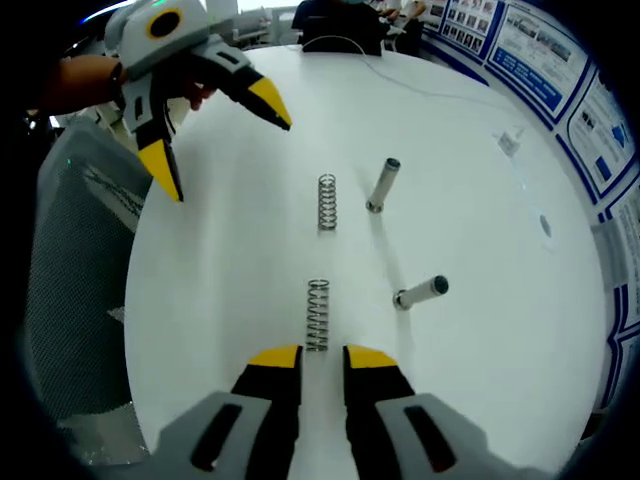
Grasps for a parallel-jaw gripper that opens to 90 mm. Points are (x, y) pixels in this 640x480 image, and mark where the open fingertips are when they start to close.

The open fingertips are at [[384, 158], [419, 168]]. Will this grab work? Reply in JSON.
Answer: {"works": false, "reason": "misses"}

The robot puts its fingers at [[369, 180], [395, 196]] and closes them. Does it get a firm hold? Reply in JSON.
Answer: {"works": true}

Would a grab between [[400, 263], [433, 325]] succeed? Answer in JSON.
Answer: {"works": true}

